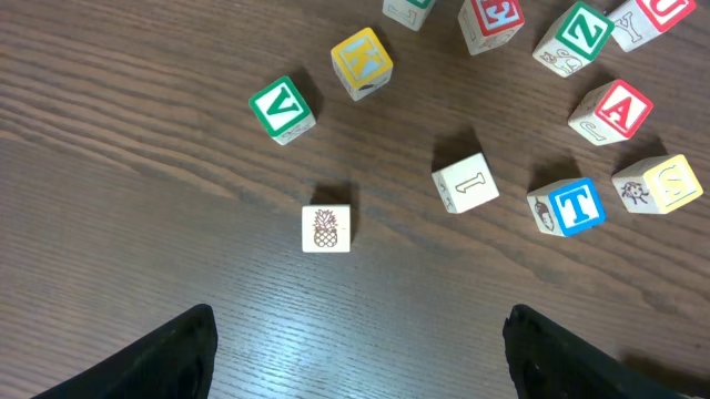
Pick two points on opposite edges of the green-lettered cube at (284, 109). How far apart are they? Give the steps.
Actual size ≈ 2.9 cm
Edge pixels: (263, 124), (302, 98)
Size in pixels = √((302 − 263)² + (124 − 98)²) = 47 px
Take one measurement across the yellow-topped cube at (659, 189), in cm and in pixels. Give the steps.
Actual size ≈ 3.7 cm
Edge pixels: (644, 160), (670, 210)
Size in pixels = √((670 − 644)² + (210 − 160)²) = 56 px
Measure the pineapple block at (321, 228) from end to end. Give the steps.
Actual size ≈ 3.0 cm
Edge pixels: (302, 228), (350, 228)
Size in pixels = 350 − 302 = 48 px
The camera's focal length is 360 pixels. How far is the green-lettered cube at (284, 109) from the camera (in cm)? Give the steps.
Distance = focal length × actual size / size in pixels = 360 × 2.9 / 47 = 22.2 cm
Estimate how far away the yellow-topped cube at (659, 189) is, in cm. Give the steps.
Distance = focal length × actual size / size in pixels = 360 × 3.7 / 56 = 23.8 cm
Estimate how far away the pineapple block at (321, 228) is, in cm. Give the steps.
Distance = focal length × actual size / size in pixels = 360 × 3.0 / 48 = 22.5 cm
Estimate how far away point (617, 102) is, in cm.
22.9
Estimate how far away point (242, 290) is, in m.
0.26
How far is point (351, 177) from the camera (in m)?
0.26
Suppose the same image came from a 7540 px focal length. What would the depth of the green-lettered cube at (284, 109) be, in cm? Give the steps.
Distance = focal length × actual size / size in pixels = 7540 × 2.9 / 47 = 465.2 cm
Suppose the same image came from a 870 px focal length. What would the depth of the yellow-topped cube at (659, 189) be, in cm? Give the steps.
Distance = focal length × actual size / size in pixels = 870 × 3.7 / 56 = 57.5 cm
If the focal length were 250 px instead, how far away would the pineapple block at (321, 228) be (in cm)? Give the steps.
Distance = focal length × actual size / size in pixels = 250 × 3.0 / 48 = 15.6 cm
